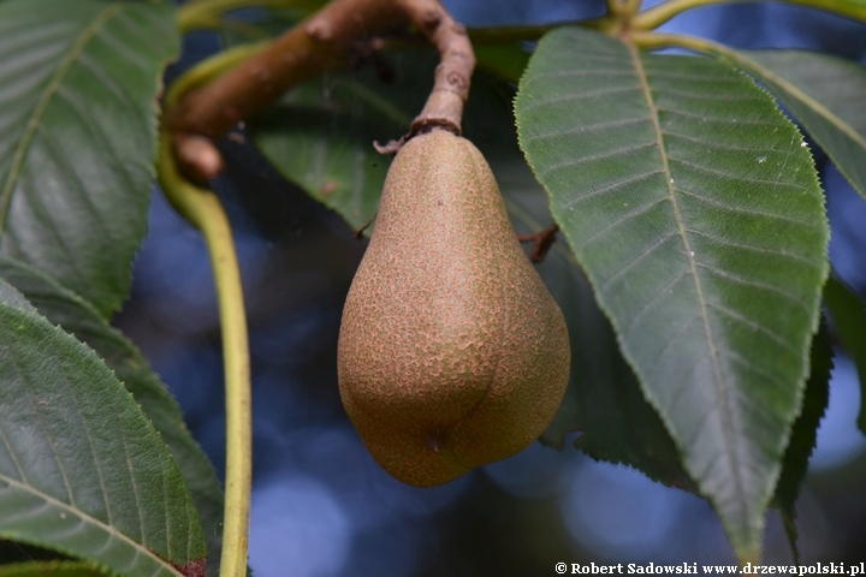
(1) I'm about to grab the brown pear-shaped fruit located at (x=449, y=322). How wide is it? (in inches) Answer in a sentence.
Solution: The brown pear-shaped fruit located at (x=449, y=322) is roughly 1.6 inches across.
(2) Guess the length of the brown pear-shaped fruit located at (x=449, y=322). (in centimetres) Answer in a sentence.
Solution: Tip to tip, the brown pear-shaped fruit located at (x=449, y=322) measures about 6.4 centimetres.
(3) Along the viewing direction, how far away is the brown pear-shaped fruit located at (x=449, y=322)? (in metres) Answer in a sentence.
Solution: The distance from the camera to the brown pear-shaped fruit located at (x=449, y=322) is 0.217 metres.
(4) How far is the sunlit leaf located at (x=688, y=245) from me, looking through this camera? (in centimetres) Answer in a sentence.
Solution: Along the camera's viewing axis, the sunlit leaf located at (x=688, y=245) is 21.1 centimetres out.
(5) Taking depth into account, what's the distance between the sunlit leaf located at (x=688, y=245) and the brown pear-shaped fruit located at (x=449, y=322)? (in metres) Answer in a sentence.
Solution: Taking depth into account, the sunlit leaf located at (x=688, y=245) and the brown pear-shaped fruit located at (x=449, y=322) are 0.044 metres apart.
